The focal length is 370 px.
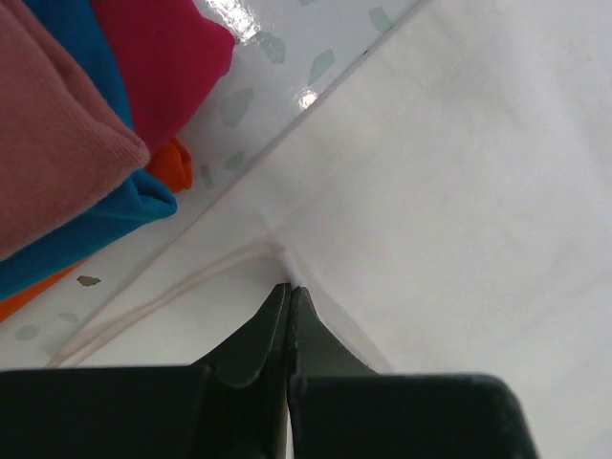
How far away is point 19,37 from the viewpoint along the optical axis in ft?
0.179

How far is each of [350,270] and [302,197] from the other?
0.140 feet

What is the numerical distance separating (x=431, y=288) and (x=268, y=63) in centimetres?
12.9

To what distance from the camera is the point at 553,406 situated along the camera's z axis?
0.234 meters

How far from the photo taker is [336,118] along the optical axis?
151 mm

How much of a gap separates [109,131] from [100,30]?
0.055 metres

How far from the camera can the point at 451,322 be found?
0.197 m

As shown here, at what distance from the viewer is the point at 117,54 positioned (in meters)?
0.104

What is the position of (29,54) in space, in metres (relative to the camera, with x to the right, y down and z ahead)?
(-0.043, -0.027, 0.056)

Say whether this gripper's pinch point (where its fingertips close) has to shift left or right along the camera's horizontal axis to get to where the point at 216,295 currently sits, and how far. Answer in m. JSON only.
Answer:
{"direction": "left", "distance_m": 0.036}

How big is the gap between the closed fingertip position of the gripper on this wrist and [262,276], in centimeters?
2.8

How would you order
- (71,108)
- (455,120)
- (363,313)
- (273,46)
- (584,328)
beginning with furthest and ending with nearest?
(584,328), (363,313), (455,120), (273,46), (71,108)

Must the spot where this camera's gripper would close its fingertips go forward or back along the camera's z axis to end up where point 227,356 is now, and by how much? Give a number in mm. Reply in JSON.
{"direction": "back", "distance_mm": 67}

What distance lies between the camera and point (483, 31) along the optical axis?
0.147 metres

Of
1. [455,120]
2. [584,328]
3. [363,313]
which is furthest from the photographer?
[584,328]

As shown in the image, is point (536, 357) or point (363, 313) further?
point (536, 357)

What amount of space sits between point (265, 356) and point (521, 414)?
2.27 inches

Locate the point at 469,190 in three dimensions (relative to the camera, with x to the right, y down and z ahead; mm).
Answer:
(73, -19, 171)

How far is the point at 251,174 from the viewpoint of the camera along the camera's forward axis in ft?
0.505

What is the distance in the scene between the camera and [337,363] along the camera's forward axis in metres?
0.077

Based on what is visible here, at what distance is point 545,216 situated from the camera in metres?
0.182

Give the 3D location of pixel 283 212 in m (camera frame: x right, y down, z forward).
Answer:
(-0.012, -0.009, 0.162)

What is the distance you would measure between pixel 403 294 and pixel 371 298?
0.053 feet

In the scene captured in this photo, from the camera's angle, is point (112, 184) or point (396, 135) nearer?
point (112, 184)

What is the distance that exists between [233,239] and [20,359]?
0.371ft

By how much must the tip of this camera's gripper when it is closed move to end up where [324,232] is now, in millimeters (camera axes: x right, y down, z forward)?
(14, -24, 20)

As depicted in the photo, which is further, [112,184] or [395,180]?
[395,180]
